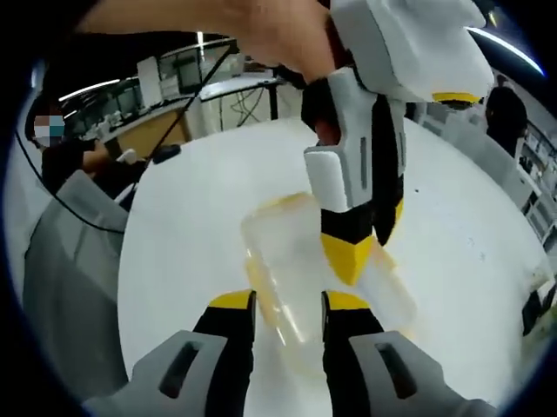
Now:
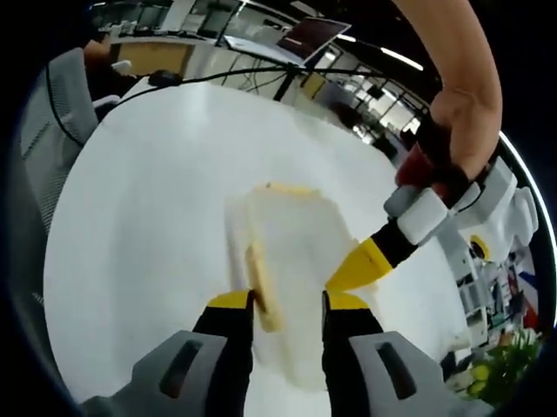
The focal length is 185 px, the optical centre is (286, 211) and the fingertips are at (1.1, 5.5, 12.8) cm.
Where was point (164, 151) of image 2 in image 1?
[182, 214]
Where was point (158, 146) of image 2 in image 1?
[177, 211]
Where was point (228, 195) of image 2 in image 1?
[235, 227]
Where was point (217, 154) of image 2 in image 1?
[222, 198]
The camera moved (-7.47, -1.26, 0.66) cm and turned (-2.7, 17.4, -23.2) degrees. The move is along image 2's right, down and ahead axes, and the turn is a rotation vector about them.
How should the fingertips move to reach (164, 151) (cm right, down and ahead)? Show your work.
Same point in image 1: (182, 214)
Lens distortion: too large to triangulate
Depth ≈ 21.1 cm
Right of the camera ≈ -17.3 cm
Down from the camera ≈ -8.5 cm
Offset = (right, down, depth) − fingertips = (-17.3, -8.5, 21.1) − (1.1, 5.5, 12.8) = (-18.4, -14.0, 8.3) cm
Would the fingertips close on that exact spot? no
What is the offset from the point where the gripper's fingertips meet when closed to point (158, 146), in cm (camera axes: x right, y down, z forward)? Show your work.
Same point in image 1: (177, 211)
Lens distortion: too large to triangulate
Depth ≈ 21.0 cm
Right of the camera ≈ -18.6 cm
Down from the camera ≈ -9.5 cm
Offset = (right, down, depth) − fingertips = (-18.6, -9.5, 21.0) − (1.1, 5.5, 12.8) = (-19.7, -15.0, 8.2) cm
Would the fingertips close on that exact spot? no
